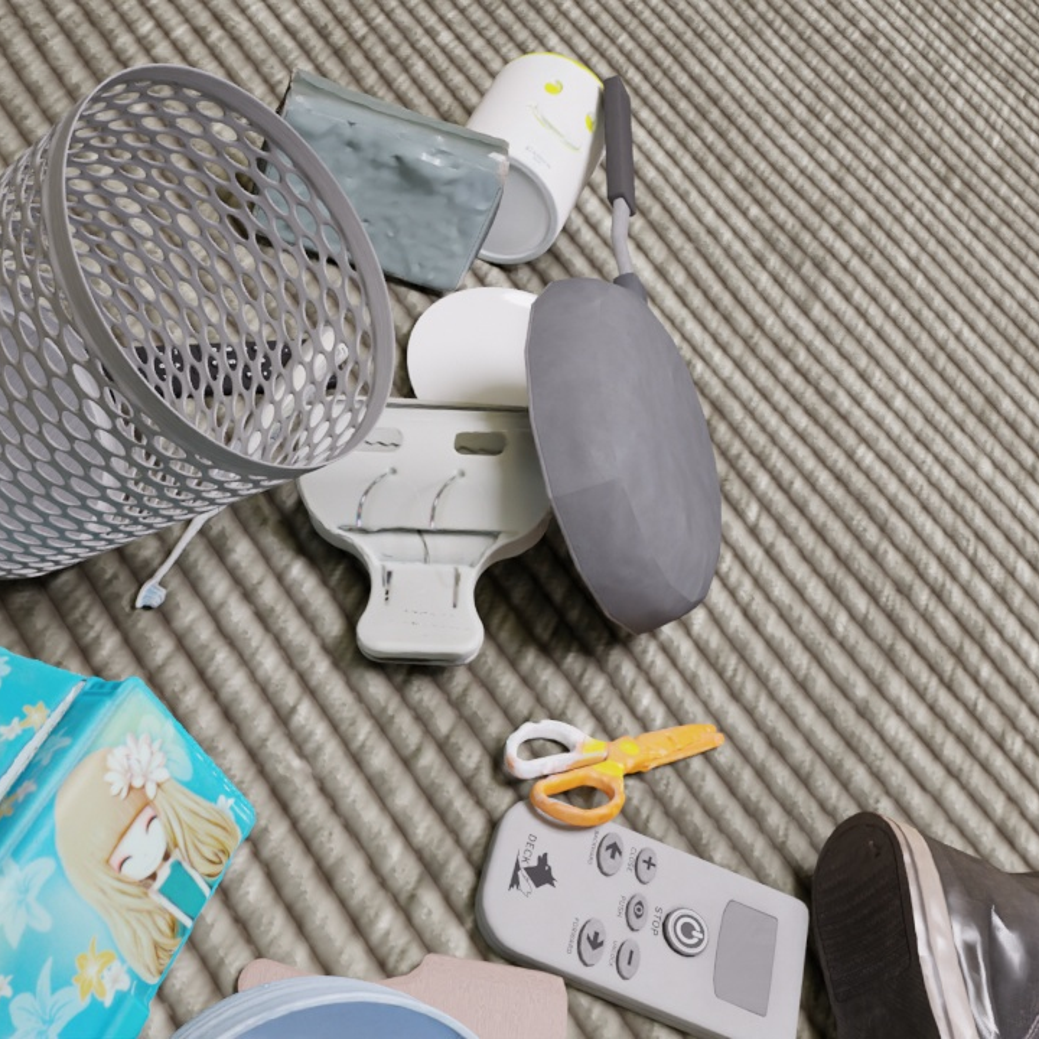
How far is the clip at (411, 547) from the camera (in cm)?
62.3
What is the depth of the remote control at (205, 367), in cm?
68.6
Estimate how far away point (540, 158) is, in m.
0.753
